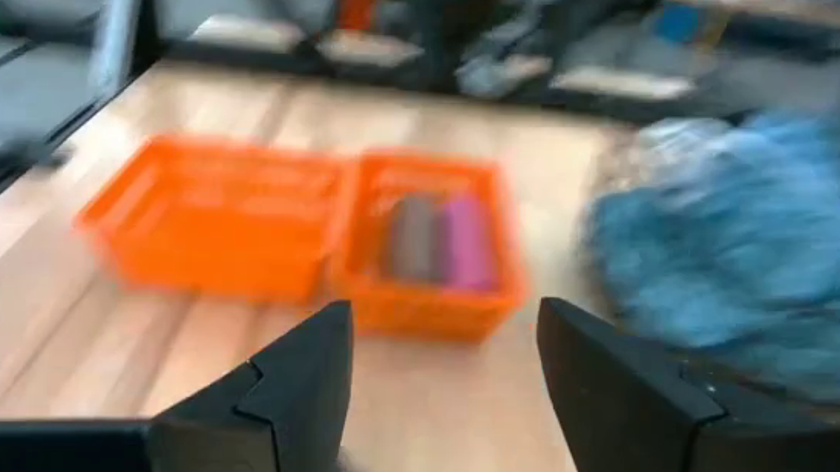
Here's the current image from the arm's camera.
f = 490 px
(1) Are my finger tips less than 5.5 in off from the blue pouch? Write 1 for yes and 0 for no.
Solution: 0
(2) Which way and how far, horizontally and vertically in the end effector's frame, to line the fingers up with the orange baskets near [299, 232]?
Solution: 3.5 in to the left / 3.2 in down
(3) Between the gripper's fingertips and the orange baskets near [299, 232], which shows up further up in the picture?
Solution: the orange baskets near [299, 232]
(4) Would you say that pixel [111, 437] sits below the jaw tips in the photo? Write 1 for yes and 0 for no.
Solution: 1
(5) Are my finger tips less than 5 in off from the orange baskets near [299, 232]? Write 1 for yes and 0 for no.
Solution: 0
